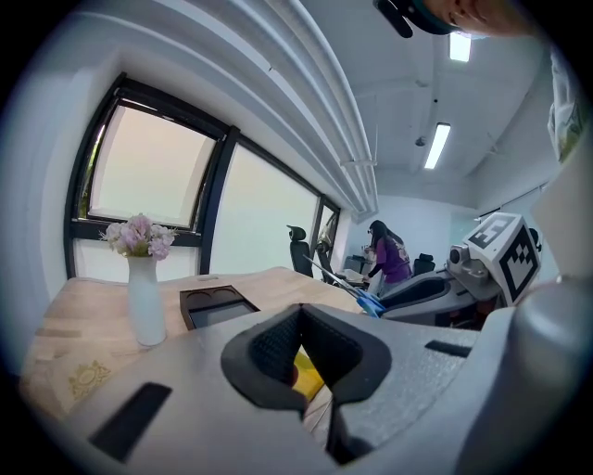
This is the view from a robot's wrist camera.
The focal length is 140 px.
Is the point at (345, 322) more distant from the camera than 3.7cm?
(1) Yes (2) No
1
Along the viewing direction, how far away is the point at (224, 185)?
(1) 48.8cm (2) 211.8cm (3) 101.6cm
3
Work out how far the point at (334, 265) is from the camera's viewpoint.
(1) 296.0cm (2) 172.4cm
1
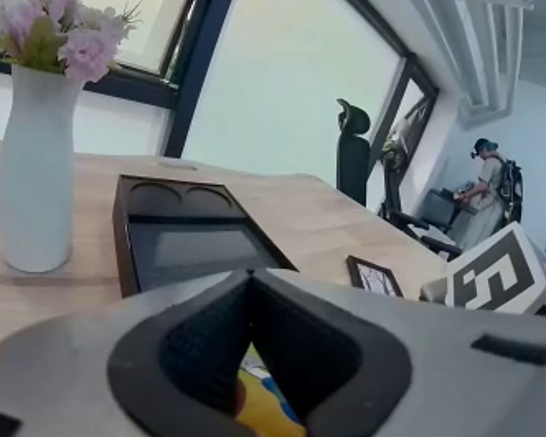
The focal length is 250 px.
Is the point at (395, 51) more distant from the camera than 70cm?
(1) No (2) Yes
2
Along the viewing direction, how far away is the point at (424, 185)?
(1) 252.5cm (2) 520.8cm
1
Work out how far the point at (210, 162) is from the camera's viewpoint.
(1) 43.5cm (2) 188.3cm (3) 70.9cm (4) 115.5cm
4
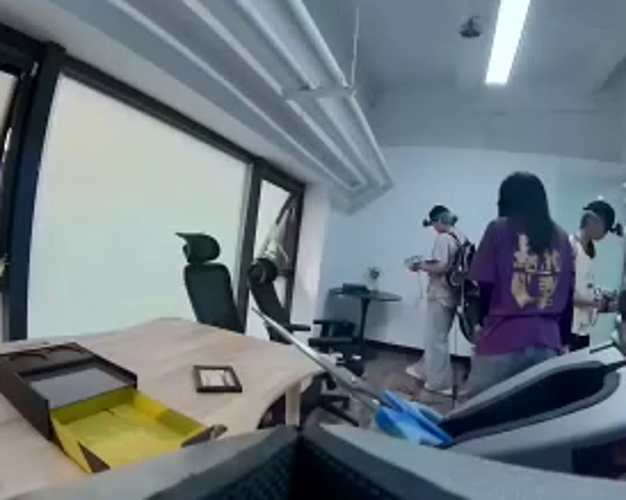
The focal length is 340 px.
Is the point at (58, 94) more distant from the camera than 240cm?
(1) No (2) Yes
1
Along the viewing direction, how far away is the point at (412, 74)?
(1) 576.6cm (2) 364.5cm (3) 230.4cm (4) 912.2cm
2
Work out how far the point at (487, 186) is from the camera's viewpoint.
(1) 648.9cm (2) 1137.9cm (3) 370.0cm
3
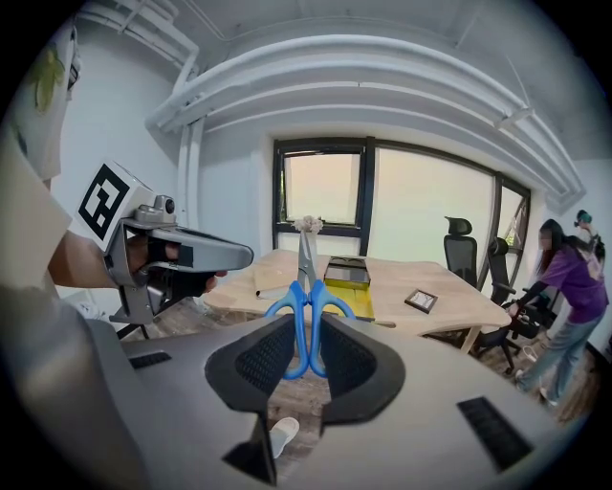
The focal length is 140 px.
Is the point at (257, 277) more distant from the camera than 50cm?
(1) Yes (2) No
1
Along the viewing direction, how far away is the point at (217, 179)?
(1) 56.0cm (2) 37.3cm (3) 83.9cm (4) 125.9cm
4
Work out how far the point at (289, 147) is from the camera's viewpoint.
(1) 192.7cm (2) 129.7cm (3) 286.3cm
2
